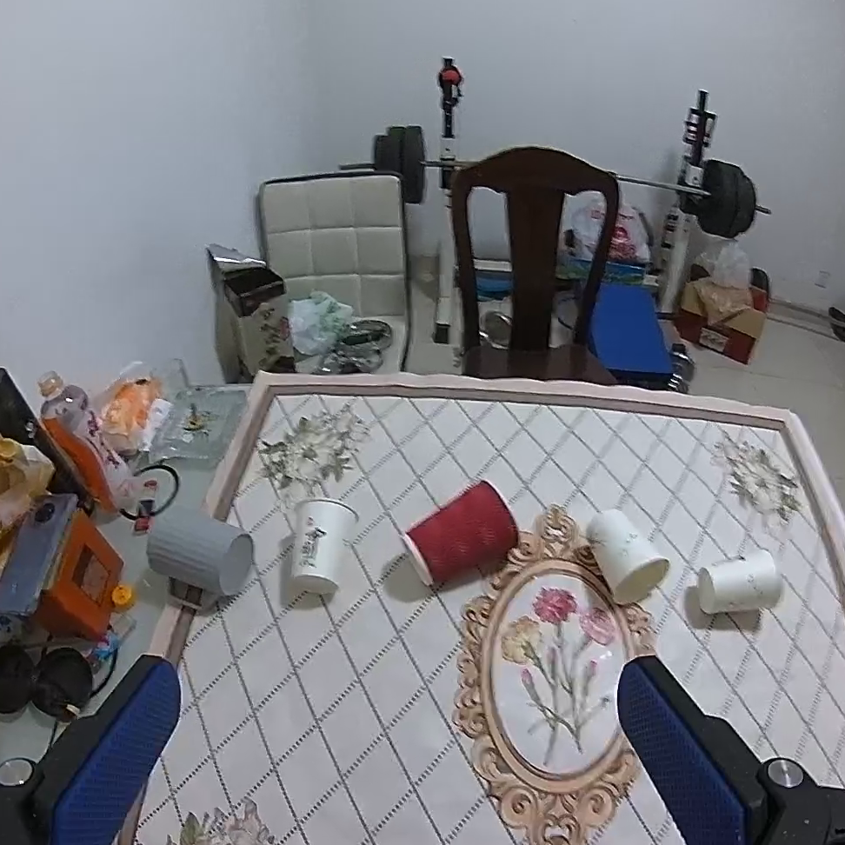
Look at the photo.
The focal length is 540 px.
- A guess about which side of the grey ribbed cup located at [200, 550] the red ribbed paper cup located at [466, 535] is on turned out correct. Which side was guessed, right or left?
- right
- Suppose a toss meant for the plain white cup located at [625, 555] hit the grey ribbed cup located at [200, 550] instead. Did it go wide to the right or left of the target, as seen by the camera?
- left
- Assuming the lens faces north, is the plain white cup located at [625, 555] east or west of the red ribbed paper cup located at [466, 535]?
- east
